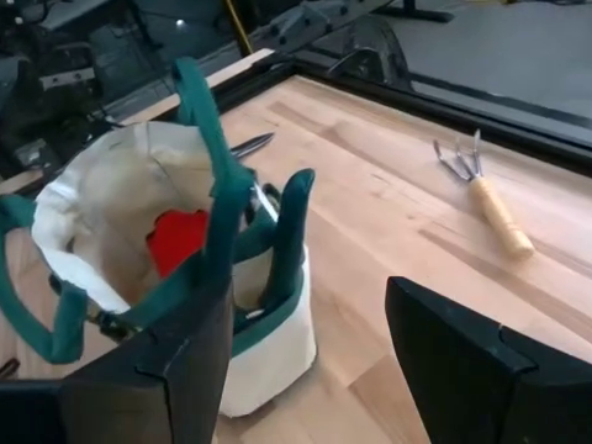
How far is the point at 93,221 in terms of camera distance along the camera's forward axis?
286 mm

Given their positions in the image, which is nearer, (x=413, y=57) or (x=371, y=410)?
(x=371, y=410)

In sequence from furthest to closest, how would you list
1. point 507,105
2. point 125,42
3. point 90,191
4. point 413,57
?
point 125,42
point 413,57
point 507,105
point 90,191

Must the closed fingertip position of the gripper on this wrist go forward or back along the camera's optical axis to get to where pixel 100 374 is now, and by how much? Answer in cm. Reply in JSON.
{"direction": "back", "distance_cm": 5.3}

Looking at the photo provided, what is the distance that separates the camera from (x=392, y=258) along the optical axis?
13.15 inches

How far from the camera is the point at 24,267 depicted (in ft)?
1.511

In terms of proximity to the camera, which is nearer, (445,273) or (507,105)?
(445,273)

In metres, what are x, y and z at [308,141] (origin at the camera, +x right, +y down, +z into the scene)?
(0.016, -0.102, 0.503)

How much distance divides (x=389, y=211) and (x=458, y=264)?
0.084 metres

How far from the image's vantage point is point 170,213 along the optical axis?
0.321m

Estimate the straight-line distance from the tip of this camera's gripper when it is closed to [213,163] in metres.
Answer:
0.110

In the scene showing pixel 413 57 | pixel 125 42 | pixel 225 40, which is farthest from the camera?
pixel 225 40

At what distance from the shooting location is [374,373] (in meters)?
0.268

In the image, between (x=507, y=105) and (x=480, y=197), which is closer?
(x=480, y=197)

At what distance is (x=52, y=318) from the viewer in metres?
0.385

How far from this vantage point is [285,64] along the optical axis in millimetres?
664

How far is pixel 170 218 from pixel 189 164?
5.2cm

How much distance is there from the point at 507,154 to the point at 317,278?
22.3cm

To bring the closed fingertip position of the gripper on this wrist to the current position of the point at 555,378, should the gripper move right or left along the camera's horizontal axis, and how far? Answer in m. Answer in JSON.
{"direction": "right", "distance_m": 0.031}

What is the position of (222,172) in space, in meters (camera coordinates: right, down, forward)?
(-0.036, -0.025, 0.194)

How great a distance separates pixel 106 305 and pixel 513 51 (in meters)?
2.714

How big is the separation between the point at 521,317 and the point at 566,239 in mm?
81

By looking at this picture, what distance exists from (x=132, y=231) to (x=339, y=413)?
0.208 m

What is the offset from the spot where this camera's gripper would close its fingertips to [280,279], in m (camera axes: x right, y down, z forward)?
(-0.013, 0.010, 0.084)

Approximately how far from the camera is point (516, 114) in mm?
1876

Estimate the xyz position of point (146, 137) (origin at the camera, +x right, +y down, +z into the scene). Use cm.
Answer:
(-11.4, -6.4, 29.7)

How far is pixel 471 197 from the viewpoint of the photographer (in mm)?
361
